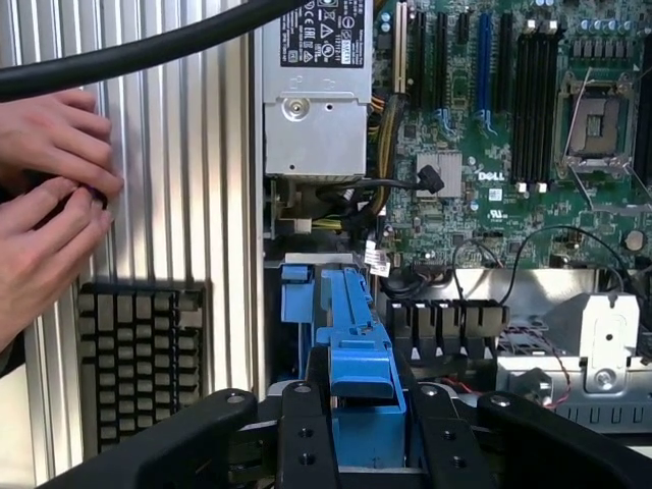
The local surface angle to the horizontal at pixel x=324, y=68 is 2°.
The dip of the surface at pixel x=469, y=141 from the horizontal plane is 1°.
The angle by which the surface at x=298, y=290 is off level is 8°.
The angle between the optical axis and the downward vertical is 6°.
